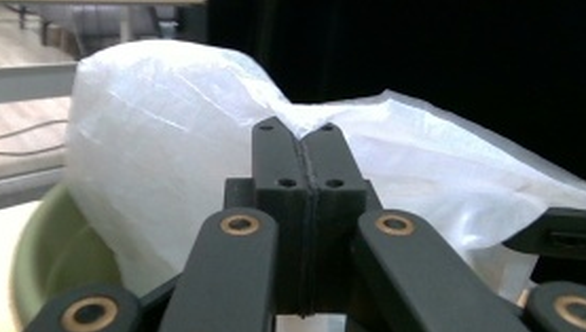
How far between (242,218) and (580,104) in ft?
3.941

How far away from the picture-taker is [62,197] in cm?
22.3

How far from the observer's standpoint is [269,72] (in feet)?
5.563

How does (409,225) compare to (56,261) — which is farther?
(56,261)

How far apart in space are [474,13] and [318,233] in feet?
4.156

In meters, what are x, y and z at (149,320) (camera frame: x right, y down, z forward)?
(-0.020, 0.022, 0.064)

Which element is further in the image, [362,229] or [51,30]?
[51,30]

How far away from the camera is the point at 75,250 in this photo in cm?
22.6

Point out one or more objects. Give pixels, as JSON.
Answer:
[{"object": "thin film", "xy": [166, 140]}]

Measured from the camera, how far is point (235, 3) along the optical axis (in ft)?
5.726

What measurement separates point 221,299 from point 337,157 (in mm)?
52

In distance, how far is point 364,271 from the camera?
0.076 metres

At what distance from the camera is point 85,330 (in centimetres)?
5.4

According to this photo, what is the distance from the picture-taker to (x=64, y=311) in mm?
57

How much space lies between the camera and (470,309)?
59 mm

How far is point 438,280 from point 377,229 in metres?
0.015

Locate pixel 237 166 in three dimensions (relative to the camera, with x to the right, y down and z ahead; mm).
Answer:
(-18, 0, 150)

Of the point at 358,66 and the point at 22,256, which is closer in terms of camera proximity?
the point at 22,256
